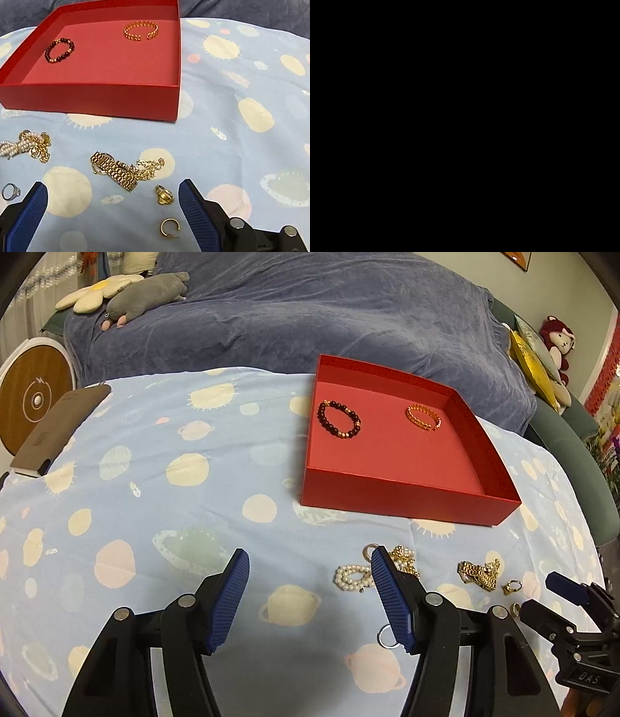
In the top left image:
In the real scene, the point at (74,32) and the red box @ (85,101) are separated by twenty-two centimetres, point to point.
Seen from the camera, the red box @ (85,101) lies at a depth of twenty-one centimetres.
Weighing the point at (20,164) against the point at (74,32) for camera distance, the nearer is the point at (20,164).
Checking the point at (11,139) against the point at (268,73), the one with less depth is the point at (11,139).
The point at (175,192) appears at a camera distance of eighteen centimetres.
